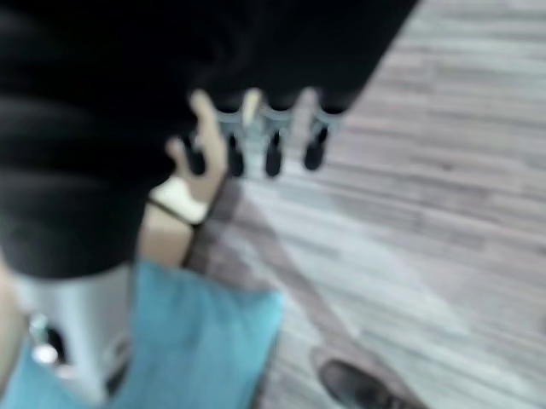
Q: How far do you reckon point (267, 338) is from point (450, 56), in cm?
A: 71.5 cm
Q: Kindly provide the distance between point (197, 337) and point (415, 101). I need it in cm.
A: 63.5 cm
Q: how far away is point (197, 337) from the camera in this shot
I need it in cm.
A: 37.1 cm
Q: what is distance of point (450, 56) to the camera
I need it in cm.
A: 59.6 cm
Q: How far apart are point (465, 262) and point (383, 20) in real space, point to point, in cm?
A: 51.5 cm
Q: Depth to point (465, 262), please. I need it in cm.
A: 45.5 cm
